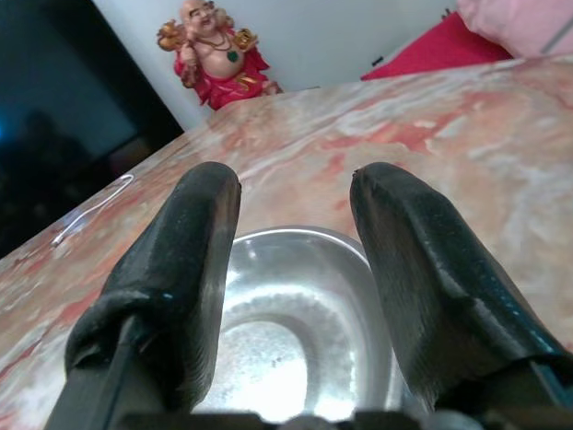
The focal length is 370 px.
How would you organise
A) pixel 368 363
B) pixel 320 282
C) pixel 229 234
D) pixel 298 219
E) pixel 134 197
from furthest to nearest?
pixel 134 197 > pixel 298 219 > pixel 320 282 > pixel 368 363 > pixel 229 234

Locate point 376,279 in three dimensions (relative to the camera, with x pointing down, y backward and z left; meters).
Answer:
(0.016, -0.091, -0.022)

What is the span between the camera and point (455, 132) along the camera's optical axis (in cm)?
30.4

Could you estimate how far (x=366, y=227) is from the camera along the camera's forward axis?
0.093 m

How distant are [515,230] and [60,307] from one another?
0.436m

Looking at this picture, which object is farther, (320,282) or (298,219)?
(298,219)

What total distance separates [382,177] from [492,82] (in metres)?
0.328

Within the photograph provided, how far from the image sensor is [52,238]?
0.682m

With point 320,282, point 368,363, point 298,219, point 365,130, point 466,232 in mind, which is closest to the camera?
point 466,232

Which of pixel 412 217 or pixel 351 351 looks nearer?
pixel 412 217

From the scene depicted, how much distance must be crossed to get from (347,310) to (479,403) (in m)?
0.133

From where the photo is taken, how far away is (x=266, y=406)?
0.178m

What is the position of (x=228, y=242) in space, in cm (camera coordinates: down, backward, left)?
(0.6, -8.4, 1.3)

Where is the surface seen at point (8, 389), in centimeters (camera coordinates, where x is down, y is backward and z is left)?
(15.1, -31.8, 23.9)

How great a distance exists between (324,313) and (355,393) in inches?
1.88

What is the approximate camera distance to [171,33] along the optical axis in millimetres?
1262

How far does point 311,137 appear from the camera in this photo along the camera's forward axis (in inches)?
17.62

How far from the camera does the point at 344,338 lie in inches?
7.39

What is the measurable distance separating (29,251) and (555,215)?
780 mm

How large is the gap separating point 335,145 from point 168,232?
0.347 meters

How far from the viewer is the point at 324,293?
0.210m

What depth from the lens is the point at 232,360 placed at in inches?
8.25

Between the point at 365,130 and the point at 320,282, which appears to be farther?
the point at 365,130
